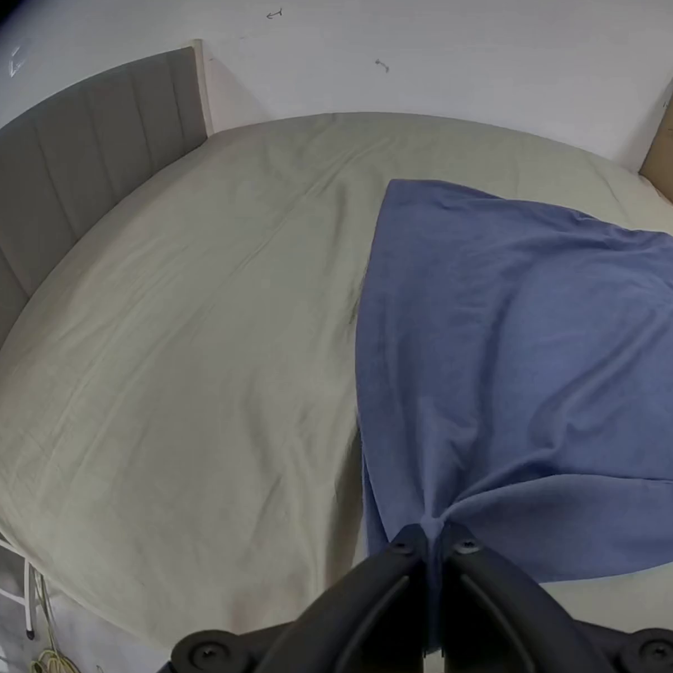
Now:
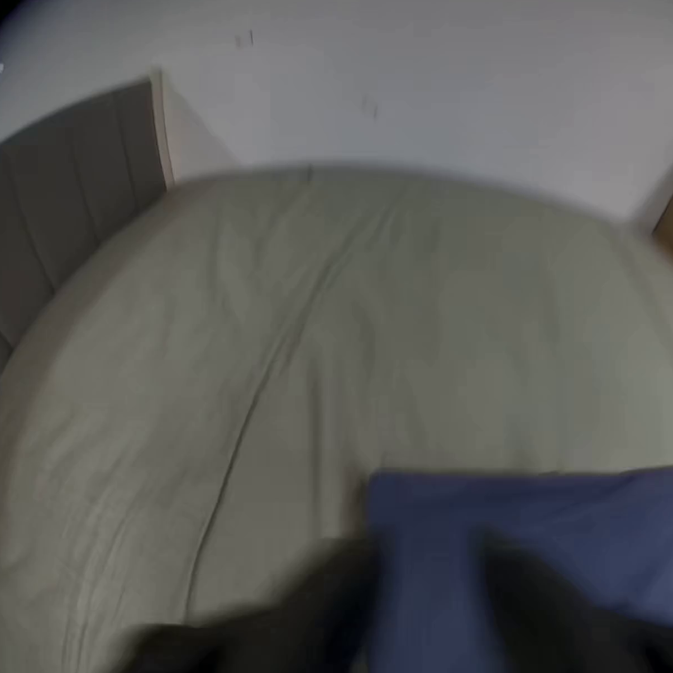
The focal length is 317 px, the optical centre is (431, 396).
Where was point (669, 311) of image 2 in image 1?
[631, 201]
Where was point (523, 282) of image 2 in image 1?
[495, 164]
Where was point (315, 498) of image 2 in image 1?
[337, 223]
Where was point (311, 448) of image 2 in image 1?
[338, 208]
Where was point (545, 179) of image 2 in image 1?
[534, 124]
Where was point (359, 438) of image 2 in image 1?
[370, 204]
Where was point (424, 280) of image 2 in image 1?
[421, 157]
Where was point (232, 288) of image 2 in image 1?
[286, 162]
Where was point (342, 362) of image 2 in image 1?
[362, 182]
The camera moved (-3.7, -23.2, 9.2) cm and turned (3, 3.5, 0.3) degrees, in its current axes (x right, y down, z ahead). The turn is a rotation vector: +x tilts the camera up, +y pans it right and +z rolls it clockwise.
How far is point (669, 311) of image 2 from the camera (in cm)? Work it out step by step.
Match in image 1: (631, 201)
Lens distortion: too large to triangulate
Estimated depth ~ 44.6 cm
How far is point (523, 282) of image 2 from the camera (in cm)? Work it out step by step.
Match in image 1: (495, 164)
Lens distortion: too large to triangulate
Estimated depth ~ 38.1 cm
